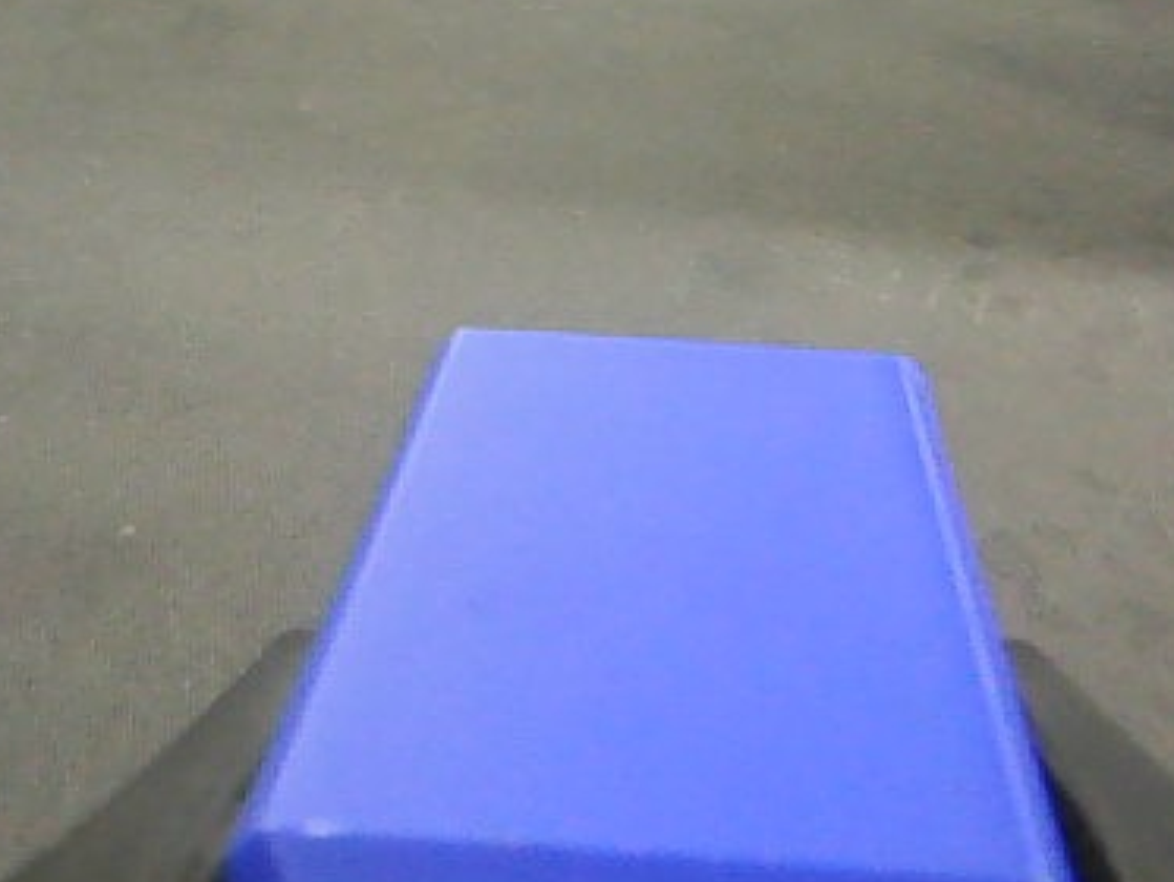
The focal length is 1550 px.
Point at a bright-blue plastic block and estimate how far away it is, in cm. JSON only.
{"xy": [646, 855], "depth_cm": 8.3}
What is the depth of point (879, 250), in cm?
67.2
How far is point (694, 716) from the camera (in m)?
0.094
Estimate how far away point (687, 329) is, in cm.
60.9
